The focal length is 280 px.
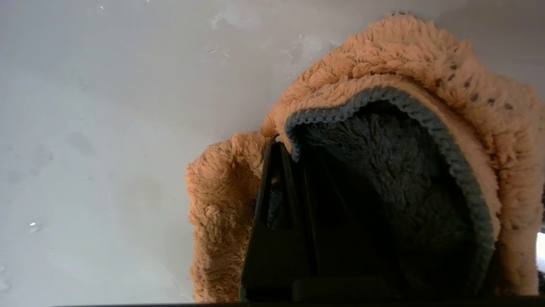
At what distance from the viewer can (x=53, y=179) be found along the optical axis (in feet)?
0.405

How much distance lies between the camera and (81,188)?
0.417 feet

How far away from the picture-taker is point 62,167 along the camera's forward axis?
121mm

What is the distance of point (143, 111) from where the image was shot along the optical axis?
108mm
